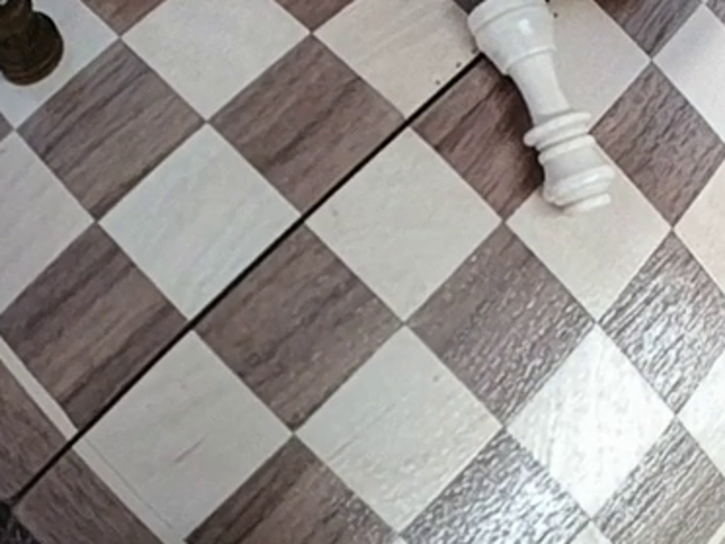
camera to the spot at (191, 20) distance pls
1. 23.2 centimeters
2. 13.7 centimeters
2. 13.7 centimeters
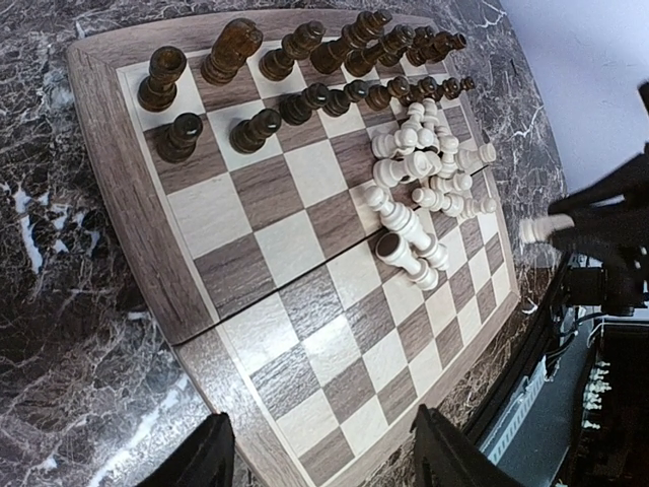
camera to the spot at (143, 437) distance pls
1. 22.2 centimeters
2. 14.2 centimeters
2. 14.2 centimeters
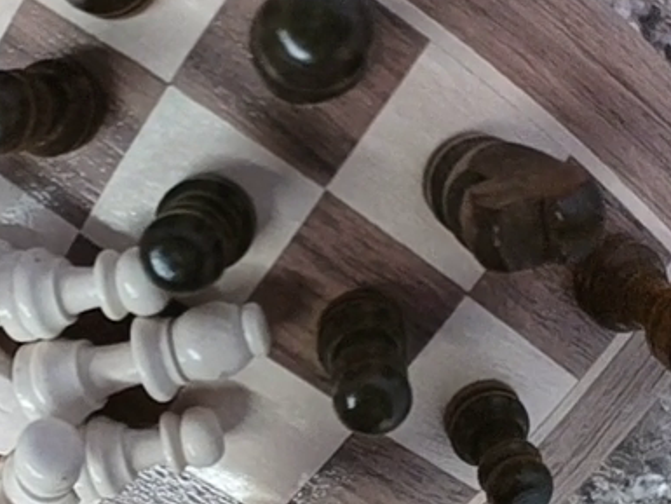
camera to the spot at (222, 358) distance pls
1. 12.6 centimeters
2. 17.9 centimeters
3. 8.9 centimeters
3. 8.9 centimeters
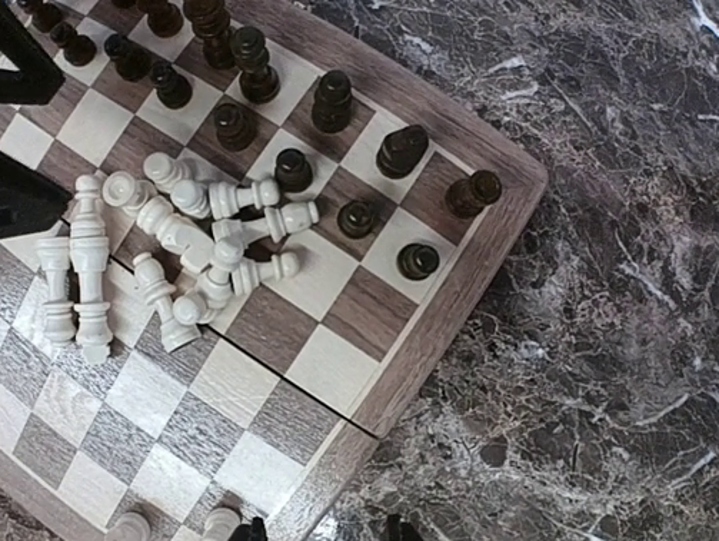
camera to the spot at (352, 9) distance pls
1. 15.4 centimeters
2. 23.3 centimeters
2. 23.3 centimeters
